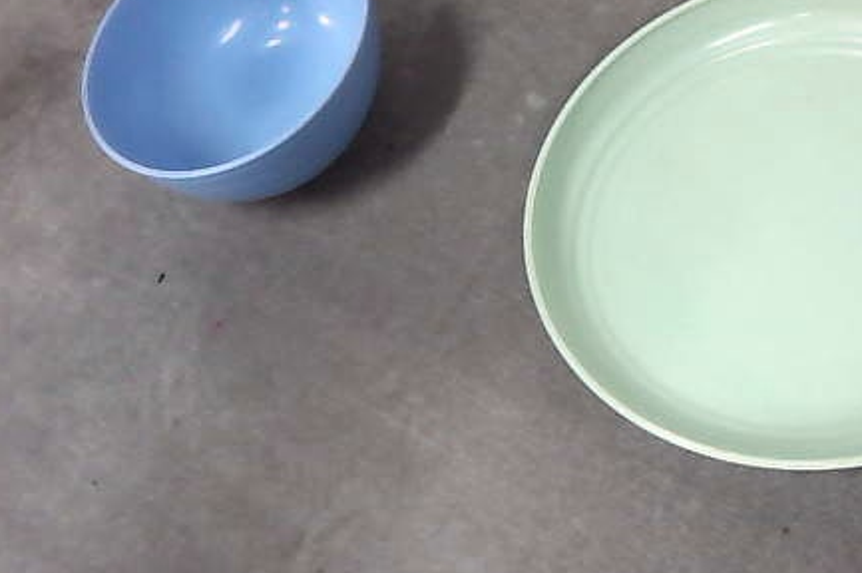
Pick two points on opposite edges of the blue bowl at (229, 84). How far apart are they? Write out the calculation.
Physical span ≈ 13.0 cm
Edges: (84, 68), (377, 68)
Span in pixels = 377 - 84 = 293 px
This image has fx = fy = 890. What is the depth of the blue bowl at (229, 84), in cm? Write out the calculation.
Depth = focal length × physical span / span in pixels = 890 × 13.0 / 293 = 39.5 cm
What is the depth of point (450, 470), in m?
0.348
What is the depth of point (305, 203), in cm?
41.2
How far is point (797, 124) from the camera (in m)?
0.351
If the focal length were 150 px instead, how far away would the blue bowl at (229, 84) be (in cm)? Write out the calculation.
Depth = focal length × physical span / span in pixels = 150 × 13.0 / 293 = 6.7 cm
